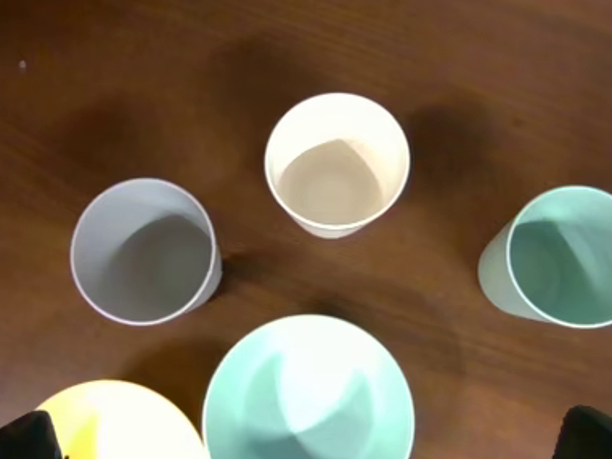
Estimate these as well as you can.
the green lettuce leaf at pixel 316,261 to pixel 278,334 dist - not found
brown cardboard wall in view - nope
teal bowl (x, y) - 309,421
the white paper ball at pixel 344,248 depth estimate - not in the image
